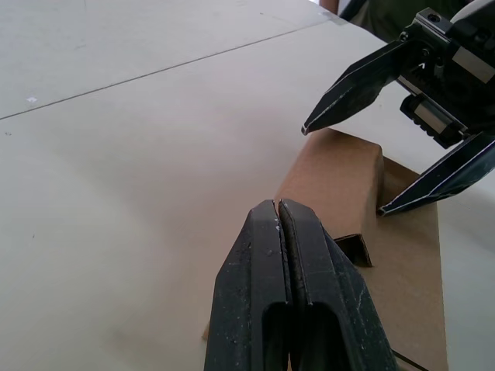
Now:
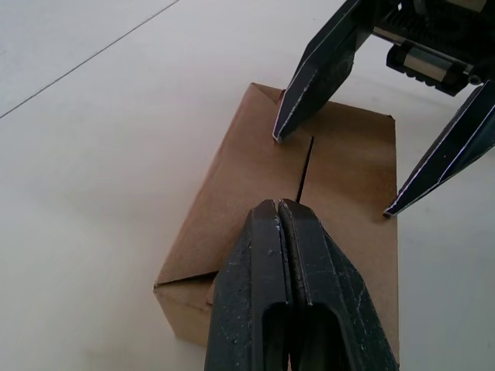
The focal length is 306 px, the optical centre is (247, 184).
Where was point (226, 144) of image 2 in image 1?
[299, 166]
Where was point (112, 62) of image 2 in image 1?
[174, 78]
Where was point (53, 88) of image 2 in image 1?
[119, 85]
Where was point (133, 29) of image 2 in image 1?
[196, 56]
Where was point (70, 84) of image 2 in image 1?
[135, 86]
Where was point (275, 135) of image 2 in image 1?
moved
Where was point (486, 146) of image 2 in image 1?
moved
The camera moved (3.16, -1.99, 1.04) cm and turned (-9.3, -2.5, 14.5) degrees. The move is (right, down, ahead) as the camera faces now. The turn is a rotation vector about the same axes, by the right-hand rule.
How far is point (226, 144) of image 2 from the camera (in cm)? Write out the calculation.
Match in image 1: (299, 166)
Lens distortion: small
Without the rotation = (299, 166) rotated by (9.3, 2.5, -14.5) degrees = (302, 101)
Parallax in x = 302 - 226 = 76 px
Pixels from centre = 302 - 247 = 55 px
Depth = (focal length × move right - pixels from centre × move ahead) / parallax = (306 × 3.16 - 55 × 1.04) / 76 = (966.96 - 57.2) / 76 = 909.76 / 76 = 12.0 cm
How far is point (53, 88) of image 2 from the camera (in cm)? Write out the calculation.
Match in image 1: (119, 85)
Lens distortion: small
Without the rotation = (119, 85) rotated by (9.3, 2.5, -14.5) degrees = (100, 66)
Parallax in x = 100 - 53 = 47 px
Pixels from centre = 100 - 247 = -147 px
Depth = (focal length × move right - pixels from centre × move ahead) / parallax = (306 × 3.16 - (-147) × 1.04) / 47 = (966.96 - (-152.88)) / 47 = 1119.84 / 47 = 23.8 cm
